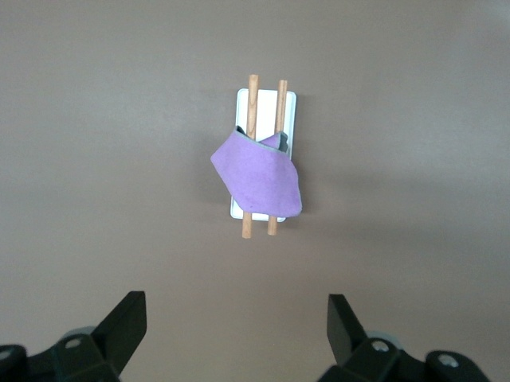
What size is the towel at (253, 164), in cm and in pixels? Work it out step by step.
Actual span ≈ 12.5 cm
Edge pixels: (245, 133), (267, 214)
Apparent span = sqrt((267 - 245)^2 + (214 - 133)^2) = 84 px
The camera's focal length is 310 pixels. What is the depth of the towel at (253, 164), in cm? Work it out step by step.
Distance from the camera = focal length * actual span / apparent span = 310 * 12.5 / 84 = 46.1 cm
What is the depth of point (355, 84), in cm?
55.3
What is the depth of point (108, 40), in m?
0.564
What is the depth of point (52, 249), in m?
0.629
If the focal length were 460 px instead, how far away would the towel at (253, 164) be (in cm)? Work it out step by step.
Distance from the camera = focal length * actual span / apparent span = 460 * 12.5 / 84 = 68.5 cm
